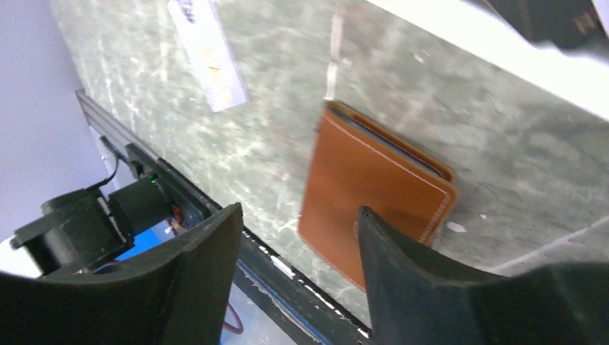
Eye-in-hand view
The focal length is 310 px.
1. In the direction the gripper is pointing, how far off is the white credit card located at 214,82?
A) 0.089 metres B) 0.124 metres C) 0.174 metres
B
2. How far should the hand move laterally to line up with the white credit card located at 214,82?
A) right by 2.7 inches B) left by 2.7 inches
B
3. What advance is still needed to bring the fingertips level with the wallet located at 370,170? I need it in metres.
0.017 metres
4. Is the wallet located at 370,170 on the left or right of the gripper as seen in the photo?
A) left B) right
B
